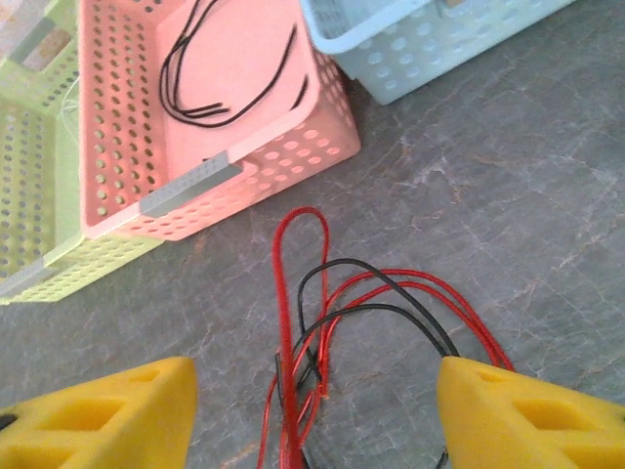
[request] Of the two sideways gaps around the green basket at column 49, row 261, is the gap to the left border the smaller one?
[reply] Yes
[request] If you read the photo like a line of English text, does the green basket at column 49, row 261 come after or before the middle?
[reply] Before
